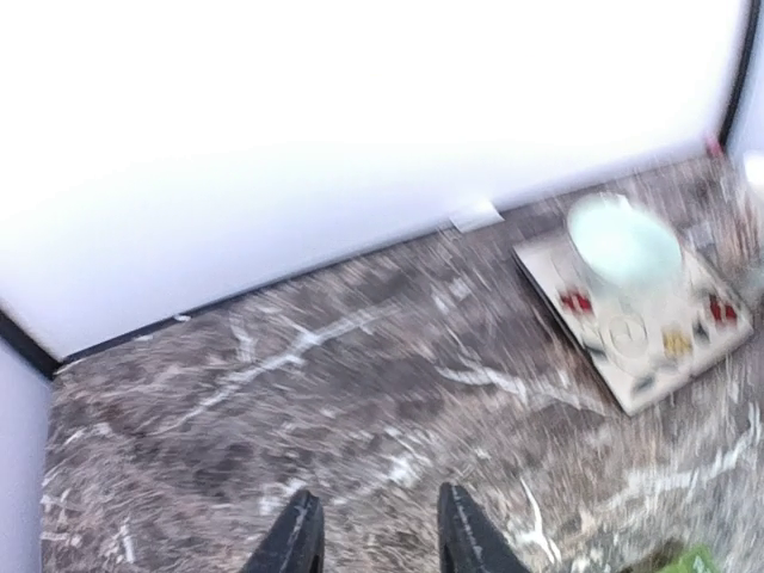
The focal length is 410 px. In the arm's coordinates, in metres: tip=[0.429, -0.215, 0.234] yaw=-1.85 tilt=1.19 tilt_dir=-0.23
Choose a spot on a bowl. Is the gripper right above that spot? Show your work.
Bowl: pixel (622, 241)
Spot straight below the gripper: (422, 569)
Error right in the image ~ 0.230 m
Error up in the image ~ 0.254 m
Image right, in the arm's axes = (cos(yaw), sin(yaw)) = (cos(-1.85), sin(-1.85)) = (-0.276, -0.961)
Image up, in the arm's axes = (-sin(yaw), cos(yaw)) = (0.961, -0.276)
Move = error right * image right + error up * image up = 0.230 * (-0.276, -0.961) + 0.254 * (0.961, -0.276) = (0.181, -0.291) m
New position = tip + move = (0.429, -0.215) + (0.181, -0.291) = (0.610, -0.506) m
Distance to move = sqrt(0.181**2 + (-0.291)**2) = 0.343 m
Lined up (within 0.02 m)? 0.343 >= 0.02, so no
